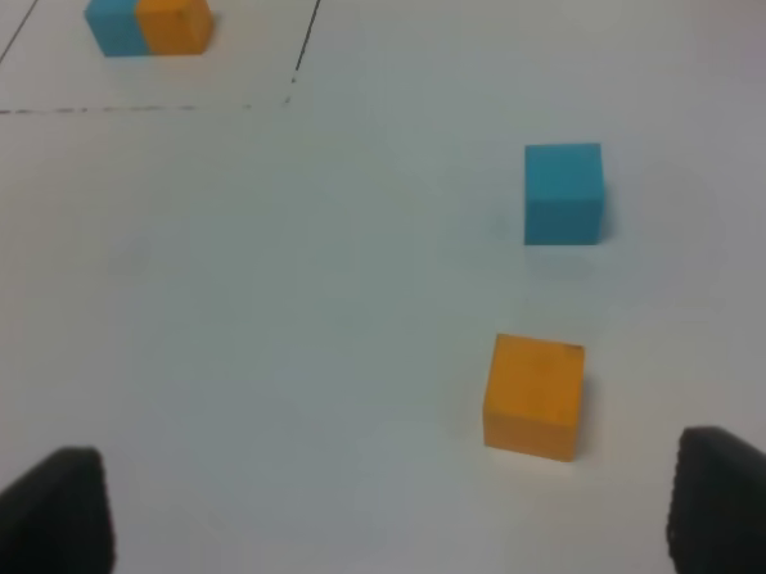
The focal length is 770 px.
> Which direction, left or right, aligns the end effector with the orange block @ column 536, row 374?
(A) right (B) left
A
> How far is the blue block @ column 564, row 173 from me, looking through this camera?
(A) 417 millimeters (B) 130 millimeters (C) 233 millimeters
A
> Should the TCP slide left or right to align with the blue block @ column 564, row 173?
(A) right (B) left
A
